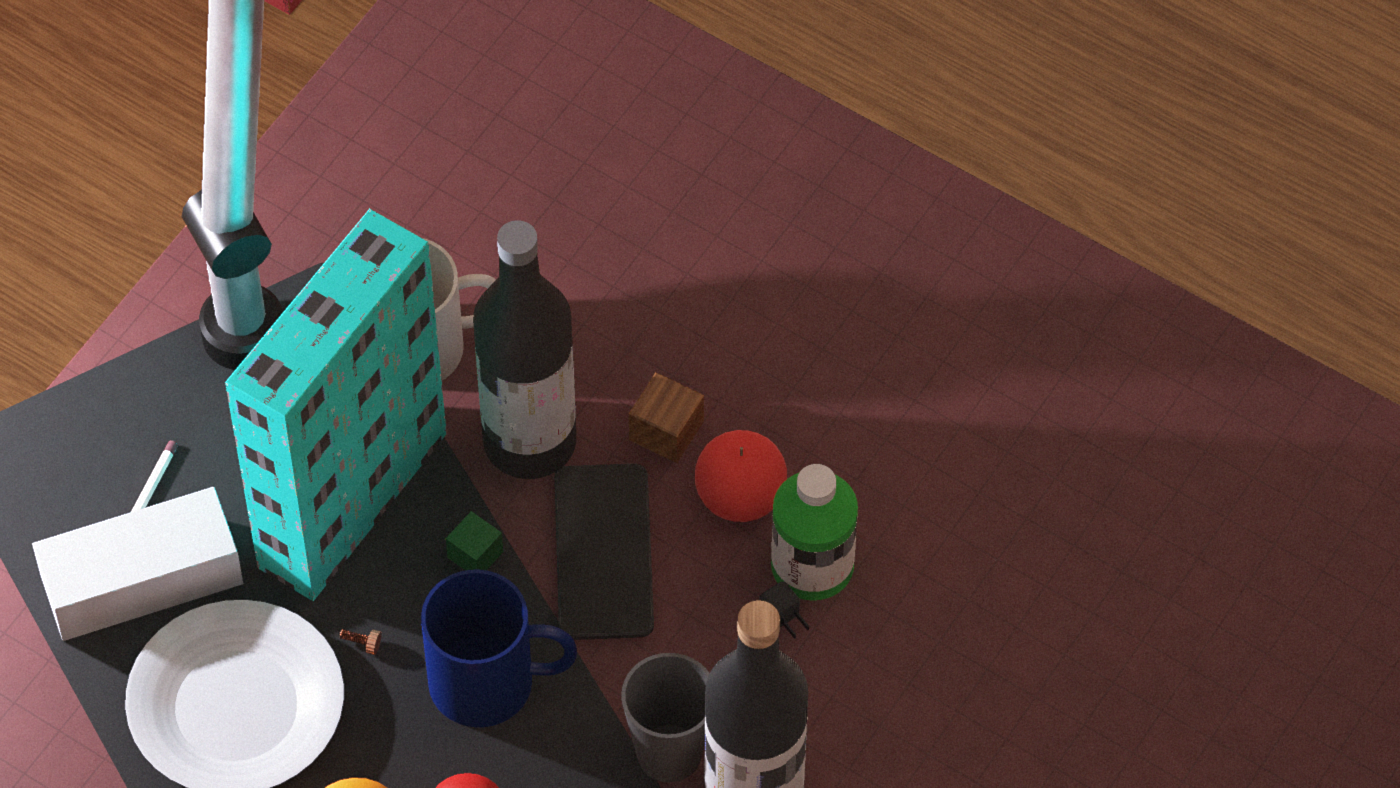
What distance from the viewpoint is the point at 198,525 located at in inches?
138.17

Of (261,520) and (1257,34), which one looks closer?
(261,520)

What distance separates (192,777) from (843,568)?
533mm

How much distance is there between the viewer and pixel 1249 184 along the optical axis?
4750 mm

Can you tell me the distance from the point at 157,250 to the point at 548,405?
129.5cm

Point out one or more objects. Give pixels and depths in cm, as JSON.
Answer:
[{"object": "bottle", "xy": [524, 363], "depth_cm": 343.9}]

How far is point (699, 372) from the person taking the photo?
3645mm

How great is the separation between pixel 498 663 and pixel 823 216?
54.5cm

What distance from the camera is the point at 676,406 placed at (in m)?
3.577

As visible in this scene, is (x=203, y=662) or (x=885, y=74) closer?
(x=203, y=662)

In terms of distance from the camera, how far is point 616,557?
3.547 m

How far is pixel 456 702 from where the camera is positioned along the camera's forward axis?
3.449m

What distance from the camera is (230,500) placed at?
3.583m

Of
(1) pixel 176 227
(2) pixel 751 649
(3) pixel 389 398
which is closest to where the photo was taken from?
(2) pixel 751 649

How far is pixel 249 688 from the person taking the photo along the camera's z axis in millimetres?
3492

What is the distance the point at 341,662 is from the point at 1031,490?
22.44 inches

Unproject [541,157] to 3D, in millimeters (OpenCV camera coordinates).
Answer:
(-133, -199, 3752)

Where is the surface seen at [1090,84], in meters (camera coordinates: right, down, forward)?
(0.421, -0.334, 4.816)
